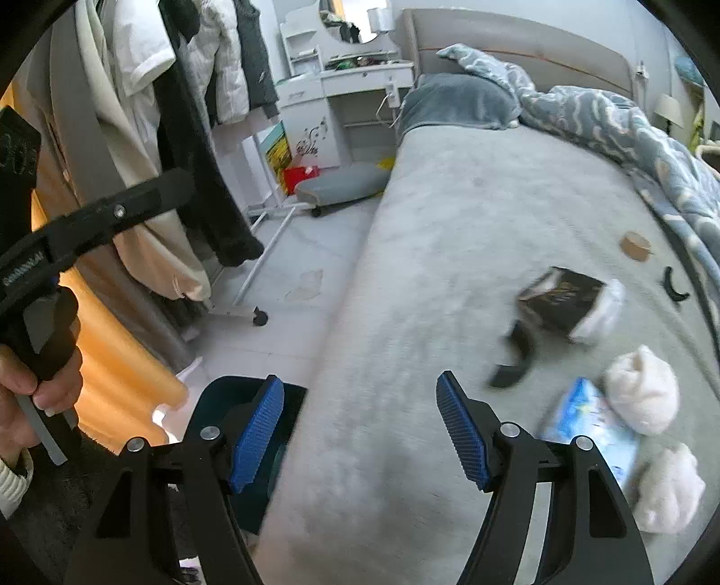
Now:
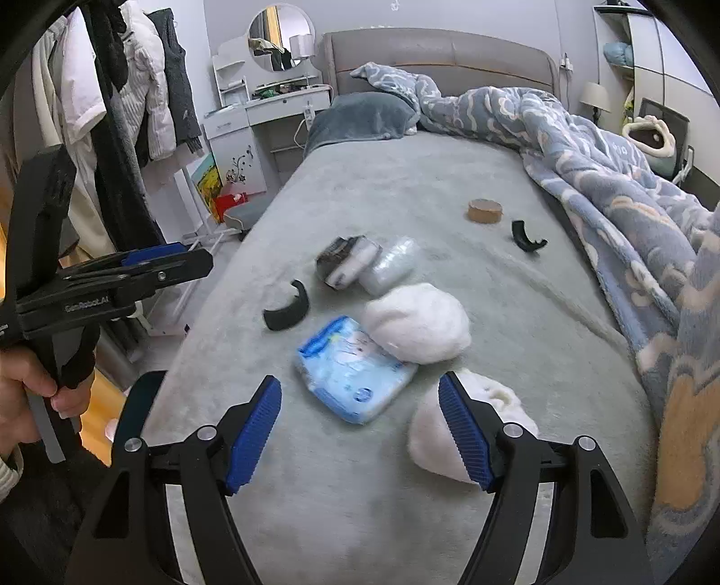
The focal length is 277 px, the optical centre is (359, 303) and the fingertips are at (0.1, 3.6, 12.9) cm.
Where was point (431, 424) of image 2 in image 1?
[666, 497]
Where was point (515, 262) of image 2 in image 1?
[674, 315]
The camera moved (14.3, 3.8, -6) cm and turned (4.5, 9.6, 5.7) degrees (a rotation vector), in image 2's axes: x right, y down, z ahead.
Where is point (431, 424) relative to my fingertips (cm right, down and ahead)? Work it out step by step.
Match in image 1: (666, 497)
Lens distortion: too large to triangulate
Depth ≈ 12.5 cm
Right of the camera ≈ 3.6 cm
Down from the camera ≈ 6.0 cm
Offset = (right, down, depth) - fingertips = (3.6, 6.0, 12.5) - (0.1, 3.6, 12.9) = (3.5, 2.4, -0.4) cm
If I closed now, would that point be between the fingertips? no
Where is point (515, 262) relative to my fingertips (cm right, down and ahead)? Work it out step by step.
Match in image 1: (674, 315)
Lens distortion: too large to triangulate
Depth ≈ 25.0 cm
Right of the camera ≈ 16.0 cm
Down from the camera ≈ -4.2 cm
Offset = (right, down, depth) - fingertips = (16.0, -4.2, 25.0) - (0.1, 3.6, 12.9) = (15.9, -7.8, 12.1) cm
If I closed now, would that point be between the fingertips? no
